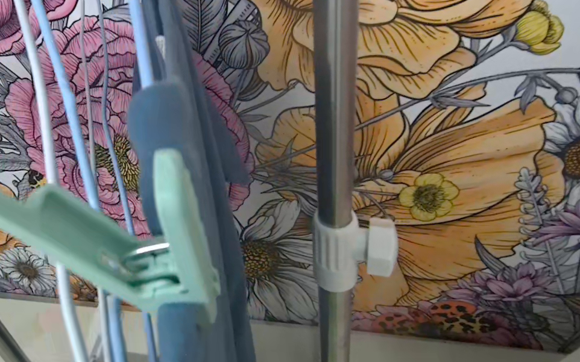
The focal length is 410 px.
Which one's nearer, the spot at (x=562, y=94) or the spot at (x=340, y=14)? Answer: The spot at (x=340, y=14)
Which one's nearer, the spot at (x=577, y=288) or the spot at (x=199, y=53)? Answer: The spot at (x=199, y=53)
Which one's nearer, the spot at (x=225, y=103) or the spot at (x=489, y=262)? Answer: The spot at (x=225, y=103)
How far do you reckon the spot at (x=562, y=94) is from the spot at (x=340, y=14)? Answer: 350 millimetres
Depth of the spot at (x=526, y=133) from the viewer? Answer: 482 millimetres
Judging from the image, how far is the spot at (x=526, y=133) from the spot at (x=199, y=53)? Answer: 336 millimetres
